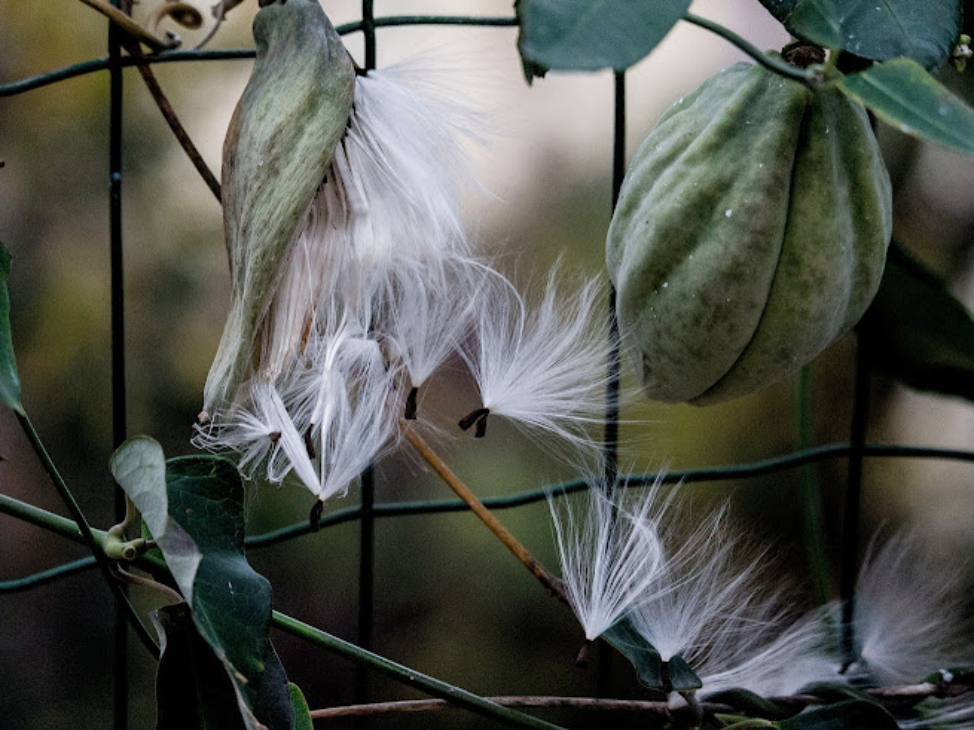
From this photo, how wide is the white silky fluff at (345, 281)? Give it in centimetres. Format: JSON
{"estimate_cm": 4.6}
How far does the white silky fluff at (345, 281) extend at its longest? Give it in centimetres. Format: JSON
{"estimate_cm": 11.0}
